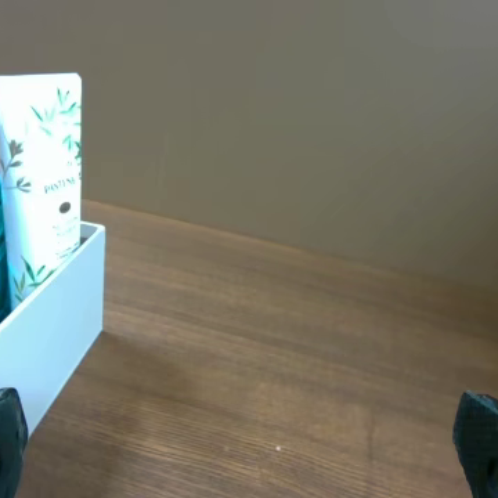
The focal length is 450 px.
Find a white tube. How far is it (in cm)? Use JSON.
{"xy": [36, 97], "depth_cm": 27.3}
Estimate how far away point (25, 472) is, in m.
0.267
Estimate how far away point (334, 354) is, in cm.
42.5
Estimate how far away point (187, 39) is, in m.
0.541
